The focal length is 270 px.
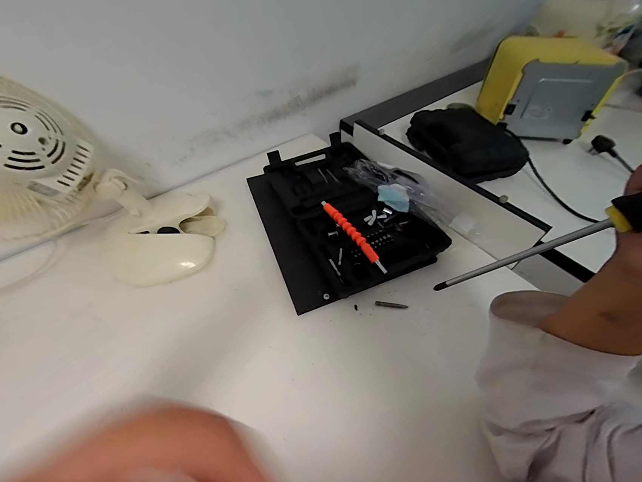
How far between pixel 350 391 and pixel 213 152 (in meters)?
0.529

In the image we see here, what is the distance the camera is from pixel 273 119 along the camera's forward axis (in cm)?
63.4

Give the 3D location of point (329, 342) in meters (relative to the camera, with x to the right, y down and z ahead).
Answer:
(0.012, 0.144, 0.391)

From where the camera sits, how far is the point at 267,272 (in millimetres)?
451

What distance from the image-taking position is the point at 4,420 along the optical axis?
11.95 inches

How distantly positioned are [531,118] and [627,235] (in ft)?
1.989

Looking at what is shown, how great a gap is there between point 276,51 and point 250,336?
0.653m

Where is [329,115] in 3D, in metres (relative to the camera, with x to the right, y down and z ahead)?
(0.021, -0.332, 0.726)

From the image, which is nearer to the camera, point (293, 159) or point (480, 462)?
point (480, 462)

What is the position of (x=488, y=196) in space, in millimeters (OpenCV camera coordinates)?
(264, -71, 433)

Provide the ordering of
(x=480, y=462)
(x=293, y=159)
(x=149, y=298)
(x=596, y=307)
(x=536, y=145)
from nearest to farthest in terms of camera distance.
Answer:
(x=596, y=307) < (x=480, y=462) < (x=149, y=298) < (x=293, y=159) < (x=536, y=145)

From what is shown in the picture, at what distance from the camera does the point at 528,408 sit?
247 millimetres

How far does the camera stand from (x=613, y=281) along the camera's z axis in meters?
0.178

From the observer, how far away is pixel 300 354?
0.384m

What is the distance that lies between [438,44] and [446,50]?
33 millimetres

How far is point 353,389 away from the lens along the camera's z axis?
0.368 m

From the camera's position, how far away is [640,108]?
29.95 inches

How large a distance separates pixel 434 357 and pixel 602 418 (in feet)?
0.547

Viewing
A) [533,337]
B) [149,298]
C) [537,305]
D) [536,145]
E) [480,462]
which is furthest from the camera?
[536,145]

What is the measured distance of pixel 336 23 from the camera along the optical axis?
0.625 metres

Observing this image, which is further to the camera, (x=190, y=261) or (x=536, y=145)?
(x=536, y=145)

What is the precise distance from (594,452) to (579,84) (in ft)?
2.260

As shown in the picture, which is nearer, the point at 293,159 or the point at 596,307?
the point at 596,307
